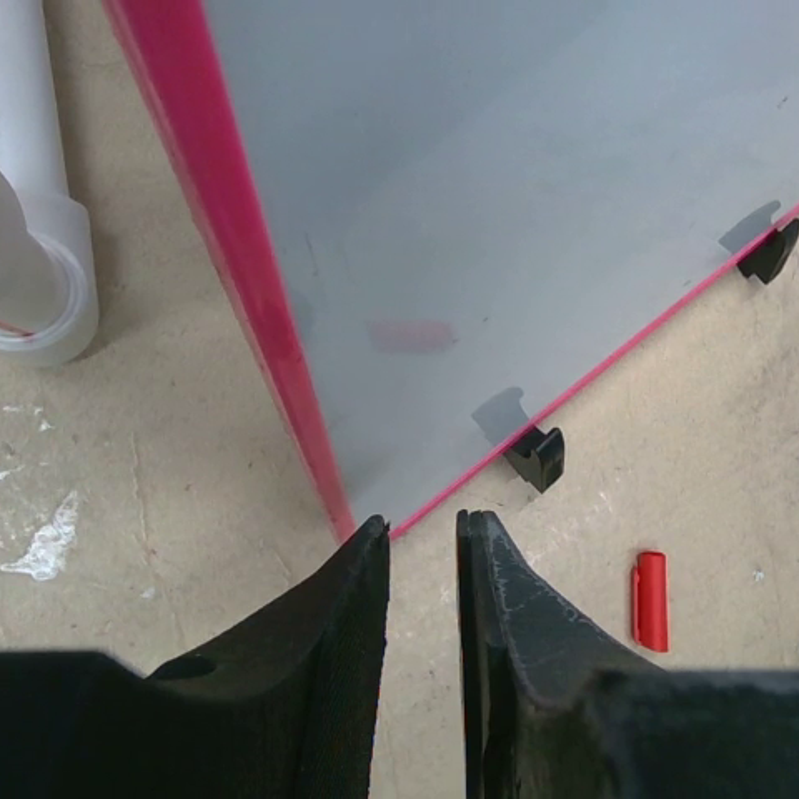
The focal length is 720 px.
To line up with the small red cap at pixel <650, 573>, the gripper must shift right.
The along-axis distance from the fingertips to the small red cap at pixel <650, 573> works out to 0.070 m.
